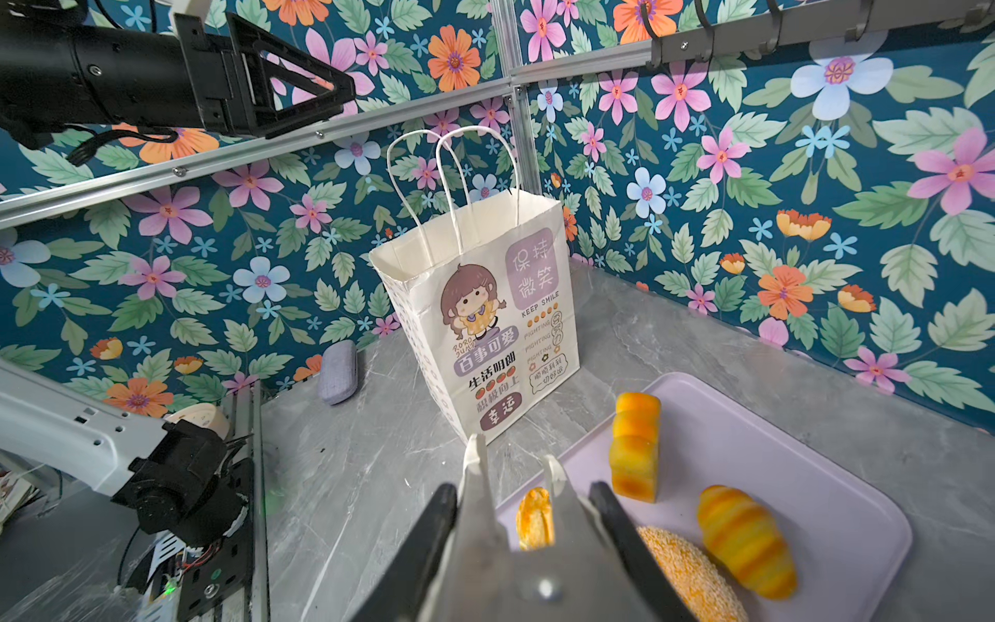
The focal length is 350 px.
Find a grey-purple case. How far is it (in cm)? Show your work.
Position in the image: (338, 372)
Edge pixels: (319, 372), (358, 372)
Size in the image = 358 − 319 = 39 px
Actual size ≈ 7.7 cm
Depth = focal length × actual size ÷ size in the image = 350 × 7.7 ÷ 39 = 69.1 cm
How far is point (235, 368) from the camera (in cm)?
68.9
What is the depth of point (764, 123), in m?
0.460
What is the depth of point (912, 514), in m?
0.340
